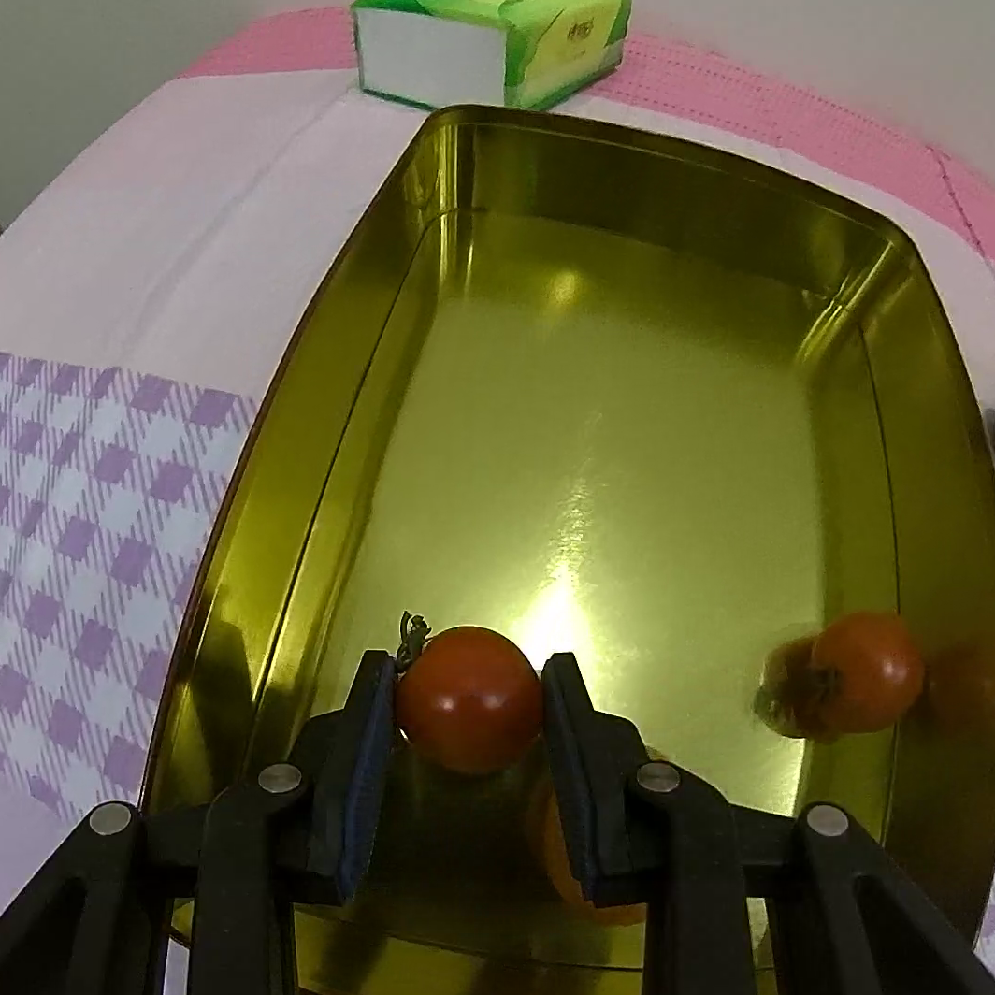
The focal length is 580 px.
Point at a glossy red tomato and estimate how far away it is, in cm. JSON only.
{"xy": [471, 694], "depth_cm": 10.7}
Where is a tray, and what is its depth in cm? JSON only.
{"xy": [638, 402], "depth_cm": 16.7}
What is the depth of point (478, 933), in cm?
11.1
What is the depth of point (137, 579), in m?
0.14
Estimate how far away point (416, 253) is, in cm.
18.2
